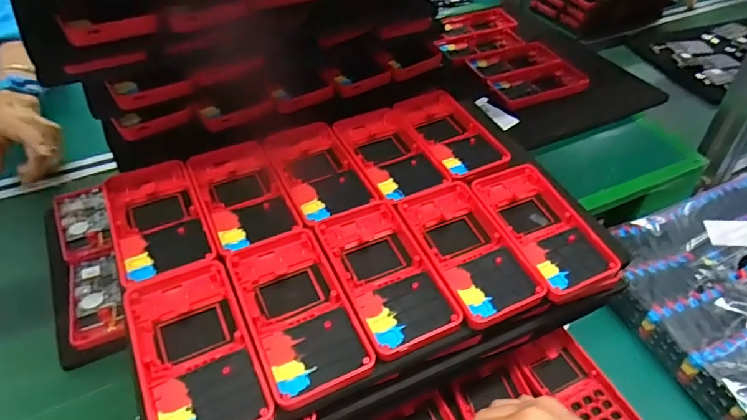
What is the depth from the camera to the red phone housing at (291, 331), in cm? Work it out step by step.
Edge pixels: (276, 239), (330, 393)
Actual span across the line of sight: about 10.8 cm
Span in pixels = sqrt((330 - 276)^2 + (393 - 239)^2) = 163 px
Focal length: about 490 px
Depth = focal length * actual span / span in pixels = 490 * 10.8 / 163 = 32.5 cm
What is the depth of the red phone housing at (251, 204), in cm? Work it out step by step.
Edge pixels: (225, 148), (260, 243)
Actual span across the line of sight: about 8.2 cm
Span in pixels = sqrt((260 - 225)^2 + (243 - 148)^2) = 101 px
Depth = focal length * actual span / span in pixels = 490 * 8.2 / 101 = 39.8 cm
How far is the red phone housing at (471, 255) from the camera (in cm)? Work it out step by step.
Edge pixels: (432, 188), (512, 315)
Actual span across the line of sight: about 11.3 cm
Span in pixels = sqrt((512 - 432)^2 + (315 - 188)^2) = 150 px
Depth = focal length * actual span / span in pixels = 490 * 11.3 / 150 = 36.9 cm
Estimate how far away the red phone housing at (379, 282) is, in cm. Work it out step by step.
Edge pixels: (356, 210), (425, 344)
Actual span across the line of sight: about 10.8 cm
Span in pixels = sqrt((425 - 356)^2 + (344 - 210)^2) = 151 px
Depth = focal length * actual span / span in pixels = 490 * 10.8 / 151 = 35.0 cm
